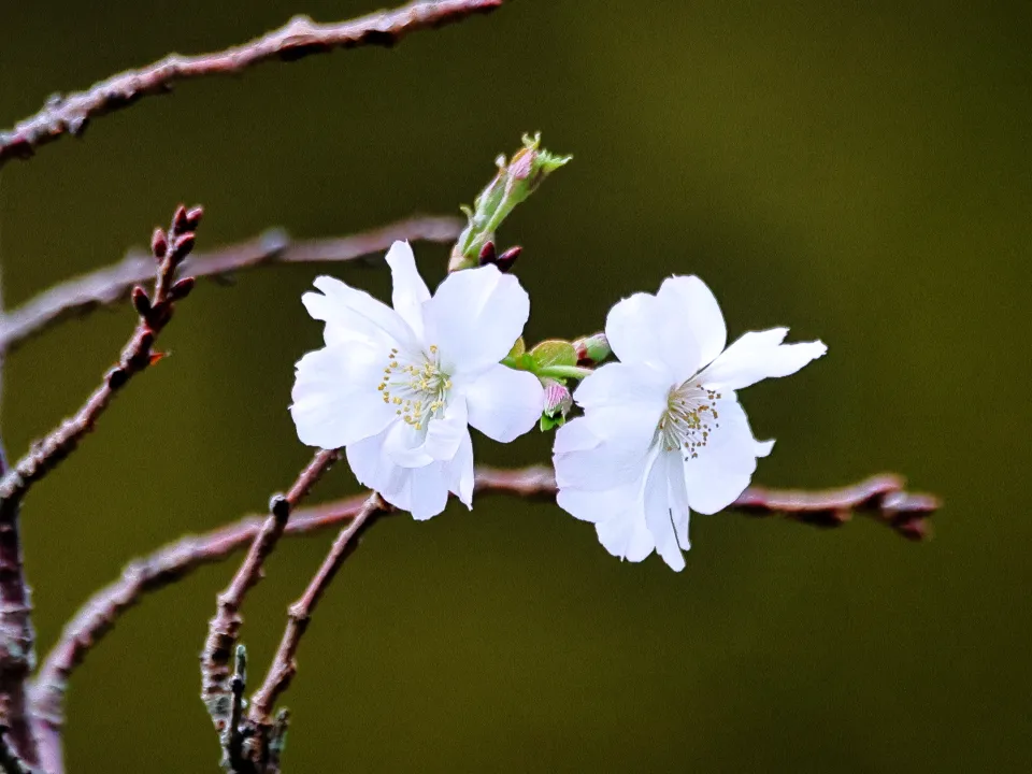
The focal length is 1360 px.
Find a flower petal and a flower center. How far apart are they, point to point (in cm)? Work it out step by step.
Flower petal: pixel (759, 359), depth: about 17.9 cm
Flower center: pixel (416, 386), depth: about 18.9 cm
Difference across the image: about 4.6 cm
Depth difference = 18.9 - 17.9 = 1.0 cm
Total distance = sqrt(difference across the image^2 + depth difference^2) = sqrt(4.6^2 + 1.0^2) = 4.7 cm
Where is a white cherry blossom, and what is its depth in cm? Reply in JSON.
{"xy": [667, 420], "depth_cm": 18.4}
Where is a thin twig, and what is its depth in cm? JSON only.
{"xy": [341, 511], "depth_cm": 22.7}
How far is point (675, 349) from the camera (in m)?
0.172
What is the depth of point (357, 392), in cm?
17.8
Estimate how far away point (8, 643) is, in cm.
19.5
